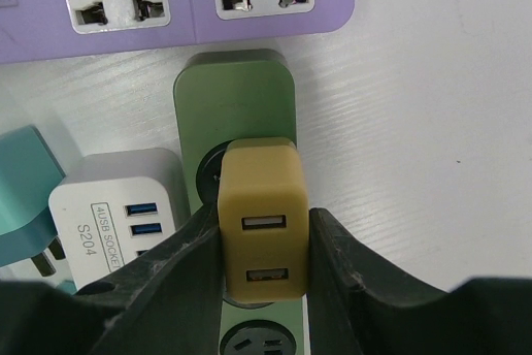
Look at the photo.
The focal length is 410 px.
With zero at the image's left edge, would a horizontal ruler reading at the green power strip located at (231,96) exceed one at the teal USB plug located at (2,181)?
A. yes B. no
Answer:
A.
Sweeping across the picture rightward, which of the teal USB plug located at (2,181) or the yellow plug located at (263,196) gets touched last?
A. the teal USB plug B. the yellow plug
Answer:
B.
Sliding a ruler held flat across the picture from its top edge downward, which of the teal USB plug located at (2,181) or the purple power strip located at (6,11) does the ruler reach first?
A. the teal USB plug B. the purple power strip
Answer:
B.
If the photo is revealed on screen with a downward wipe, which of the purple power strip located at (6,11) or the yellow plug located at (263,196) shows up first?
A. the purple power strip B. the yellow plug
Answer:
A.
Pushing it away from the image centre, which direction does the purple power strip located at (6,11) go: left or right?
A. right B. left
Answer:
B.
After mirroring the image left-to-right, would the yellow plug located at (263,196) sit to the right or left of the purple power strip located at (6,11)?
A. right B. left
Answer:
B.
